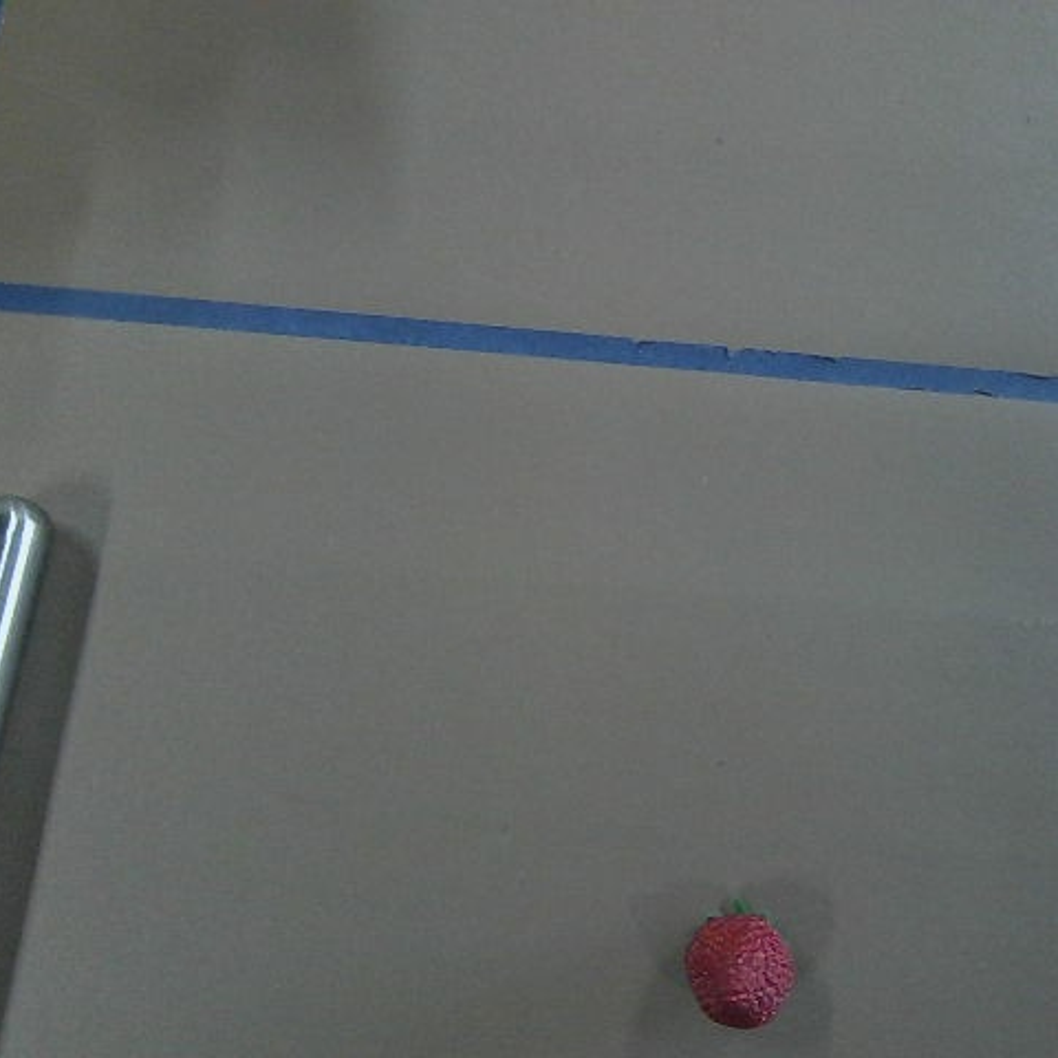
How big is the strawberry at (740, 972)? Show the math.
True size ≈ 3.1 cm
Edge pixels: (697, 929), (780, 1011)
Size in pixels = √((780 - 697)² + (1011 - 929)²) = 117 px
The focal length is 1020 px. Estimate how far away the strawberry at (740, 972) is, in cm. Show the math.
Depth = focal length × true size / size in pixels = 1020 × 3.1 / 117 = 27.0 cm
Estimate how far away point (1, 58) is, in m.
0.351
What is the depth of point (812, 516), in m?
0.338
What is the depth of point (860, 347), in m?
0.350
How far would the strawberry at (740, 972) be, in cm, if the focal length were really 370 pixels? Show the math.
Depth = focal length × true size / size in pixels = 370 × 3.1 / 117 = 9.8 cm
